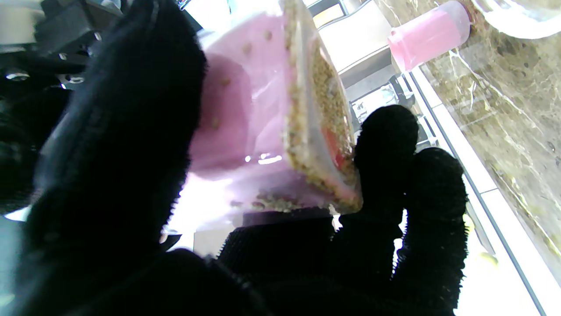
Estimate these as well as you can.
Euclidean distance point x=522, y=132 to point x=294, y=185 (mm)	358
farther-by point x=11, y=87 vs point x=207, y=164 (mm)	57
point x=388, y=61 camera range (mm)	776
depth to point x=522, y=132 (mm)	284
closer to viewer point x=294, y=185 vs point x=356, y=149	point x=294, y=185
